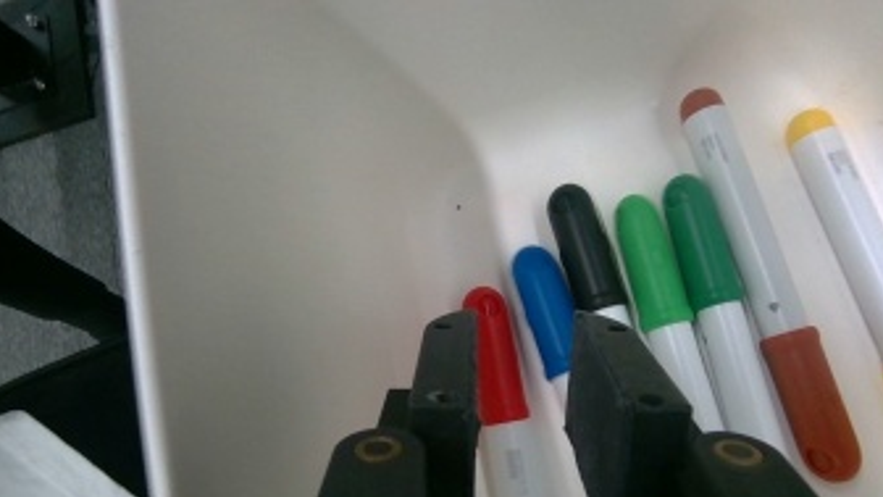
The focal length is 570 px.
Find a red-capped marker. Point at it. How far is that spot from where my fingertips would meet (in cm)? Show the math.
Where the fingertips would meet: pixel (512, 349), depth ≈ 11.2 cm
Red-capped marker: pixel (498, 356), depth ≈ 18.8 cm
Forward = object depth − fingertip depth = 18.8 − 11.2 = 7.6 cm
Right of the fingertips ≈ 0.1 cm
Down from the fingertips ≈ 0.7 cm
Distance = √(forward² + right² + down²) = √(7.6² + 0.1² + 0.7²) = 7.6 cm
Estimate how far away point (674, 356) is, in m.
0.179
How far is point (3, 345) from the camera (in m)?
1.036
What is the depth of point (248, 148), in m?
0.103
